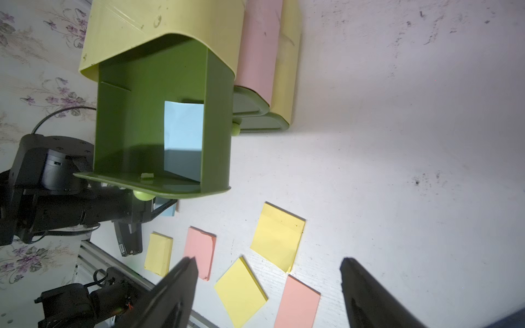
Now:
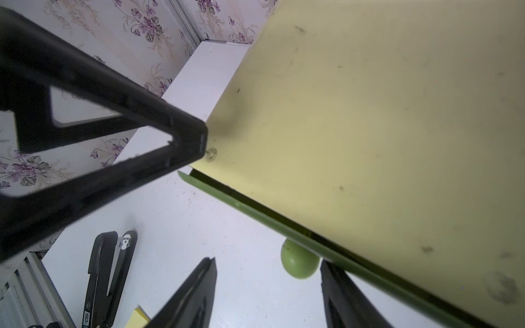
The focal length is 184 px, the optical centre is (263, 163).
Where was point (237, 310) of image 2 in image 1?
[207, 199]
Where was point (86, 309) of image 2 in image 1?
[119, 243]
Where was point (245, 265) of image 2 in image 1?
hidden
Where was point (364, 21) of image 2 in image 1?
out of view
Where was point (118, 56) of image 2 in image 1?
[73, 71]
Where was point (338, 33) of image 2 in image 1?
out of view
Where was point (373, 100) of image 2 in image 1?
out of view
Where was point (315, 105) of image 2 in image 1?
out of view
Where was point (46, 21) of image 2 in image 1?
[5, 62]
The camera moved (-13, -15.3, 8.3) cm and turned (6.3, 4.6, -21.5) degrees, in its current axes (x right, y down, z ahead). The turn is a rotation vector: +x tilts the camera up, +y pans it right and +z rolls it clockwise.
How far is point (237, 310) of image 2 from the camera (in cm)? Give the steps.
Match in image 1: (207, 199)
Lens distortion: small, but non-square pixels can throw off triangulation
Estimated depth ≈ 27.9 cm
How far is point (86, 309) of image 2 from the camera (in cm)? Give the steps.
Match in image 1: (119, 243)
Lens distortion: small, but non-square pixels can throw off triangulation
Estimated depth ≈ 31.0 cm
